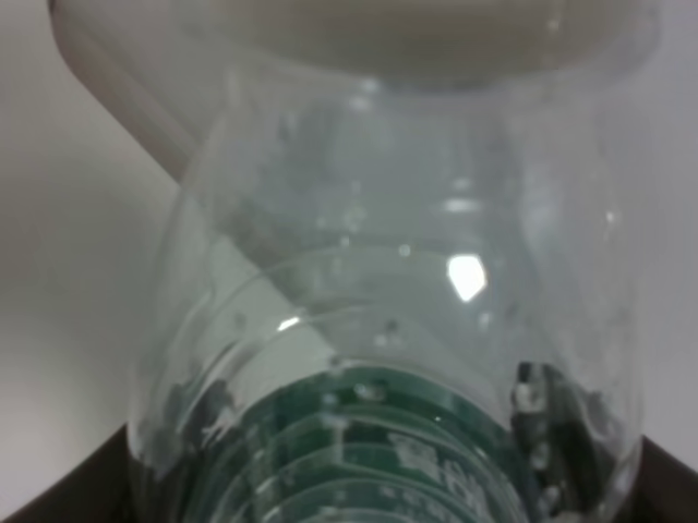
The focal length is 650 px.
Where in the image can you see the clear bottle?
(404,328)

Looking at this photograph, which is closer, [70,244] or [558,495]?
[558,495]

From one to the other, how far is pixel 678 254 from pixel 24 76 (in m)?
0.28

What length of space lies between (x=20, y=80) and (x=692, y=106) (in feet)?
0.89

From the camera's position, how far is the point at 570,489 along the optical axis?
0.334 feet

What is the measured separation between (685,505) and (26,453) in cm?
21.5

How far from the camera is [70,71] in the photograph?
300 mm

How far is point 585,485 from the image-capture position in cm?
9.7

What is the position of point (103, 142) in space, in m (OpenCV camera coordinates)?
(-0.108, -0.055, 0.294)

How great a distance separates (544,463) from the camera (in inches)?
4.39

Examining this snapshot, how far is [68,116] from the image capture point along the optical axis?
290 mm

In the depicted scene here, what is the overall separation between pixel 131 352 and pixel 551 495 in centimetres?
19.3

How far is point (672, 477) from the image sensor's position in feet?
0.27

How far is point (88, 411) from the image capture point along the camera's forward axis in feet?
0.80

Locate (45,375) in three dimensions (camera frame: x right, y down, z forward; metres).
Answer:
(-0.110, 0.040, 0.241)

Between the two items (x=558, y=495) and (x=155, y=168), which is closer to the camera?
(x=558, y=495)

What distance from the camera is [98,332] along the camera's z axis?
0.26 metres
